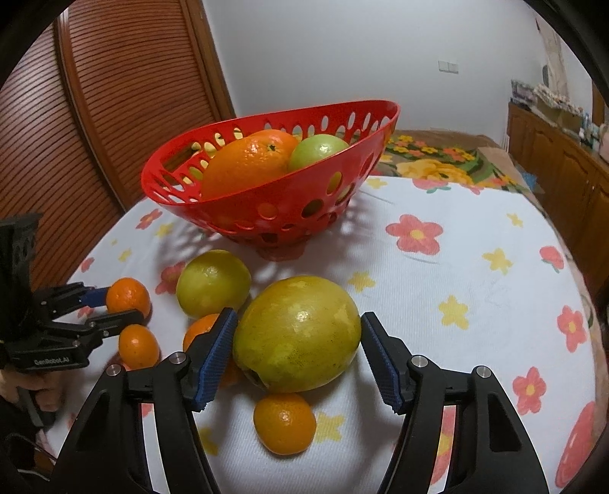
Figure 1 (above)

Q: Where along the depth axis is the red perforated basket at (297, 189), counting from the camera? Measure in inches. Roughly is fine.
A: 5 inches
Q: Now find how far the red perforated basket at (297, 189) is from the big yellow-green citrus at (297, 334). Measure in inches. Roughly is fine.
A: 3 inches
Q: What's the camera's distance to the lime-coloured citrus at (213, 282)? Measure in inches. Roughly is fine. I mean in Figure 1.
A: 6 inches
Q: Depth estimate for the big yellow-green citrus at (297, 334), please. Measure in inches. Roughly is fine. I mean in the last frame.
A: 4 inches
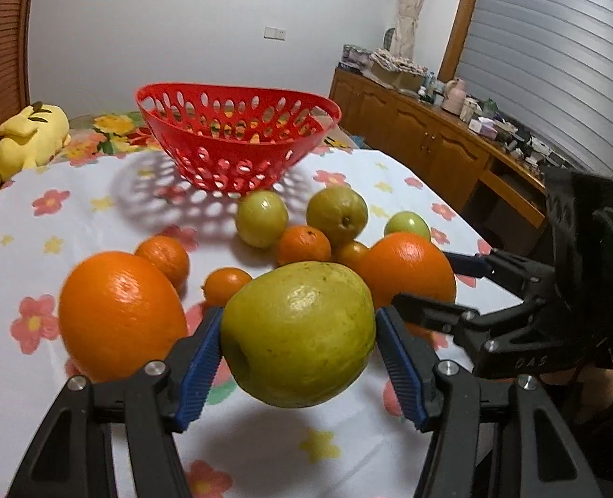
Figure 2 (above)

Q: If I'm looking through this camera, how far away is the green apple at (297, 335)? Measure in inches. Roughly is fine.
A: 3 inches
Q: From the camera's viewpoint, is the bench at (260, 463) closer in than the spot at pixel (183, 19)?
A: yes
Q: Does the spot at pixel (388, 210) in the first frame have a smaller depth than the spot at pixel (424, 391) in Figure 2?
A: no
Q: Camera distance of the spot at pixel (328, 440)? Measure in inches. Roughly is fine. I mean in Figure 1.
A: 4 inches
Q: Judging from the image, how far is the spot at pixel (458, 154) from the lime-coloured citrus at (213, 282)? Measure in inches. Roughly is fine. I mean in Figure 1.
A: 46 inches
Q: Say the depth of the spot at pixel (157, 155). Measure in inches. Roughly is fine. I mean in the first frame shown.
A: 8 inches
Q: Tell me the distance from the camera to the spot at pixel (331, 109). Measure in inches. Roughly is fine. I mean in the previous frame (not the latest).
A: 10 inches
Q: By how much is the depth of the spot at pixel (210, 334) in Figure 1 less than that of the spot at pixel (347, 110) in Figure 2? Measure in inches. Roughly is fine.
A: 78 inches
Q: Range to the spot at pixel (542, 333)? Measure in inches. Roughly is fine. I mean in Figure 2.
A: 4 inches
